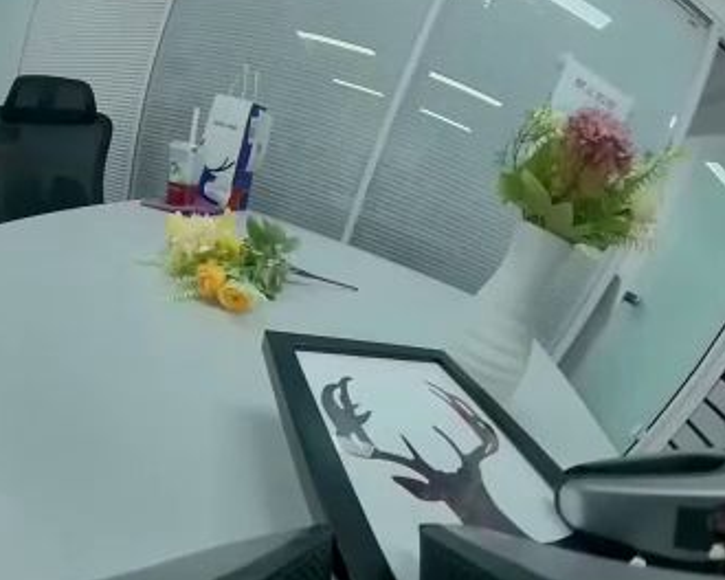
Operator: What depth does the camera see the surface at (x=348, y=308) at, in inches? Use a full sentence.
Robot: The z-distance from the camera to the surface at (x=348, y=308) is 19.7 in.
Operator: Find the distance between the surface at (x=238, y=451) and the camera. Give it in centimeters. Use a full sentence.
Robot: The surface at (x=238, y=451) sits 20.2 cm from the camera.
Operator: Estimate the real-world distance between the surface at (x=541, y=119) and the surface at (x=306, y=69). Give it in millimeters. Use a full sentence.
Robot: The distance of the surface at (x=541, y=119) from the surface at (x=306, y=69) is about 1252 mm.
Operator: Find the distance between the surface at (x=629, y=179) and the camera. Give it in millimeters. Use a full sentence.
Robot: In this image, the depth of the surface at (x=629, y=179) is roughly 229 mm.
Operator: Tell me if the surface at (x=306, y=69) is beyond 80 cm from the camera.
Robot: Yes.
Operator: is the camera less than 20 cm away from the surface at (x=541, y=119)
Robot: No.
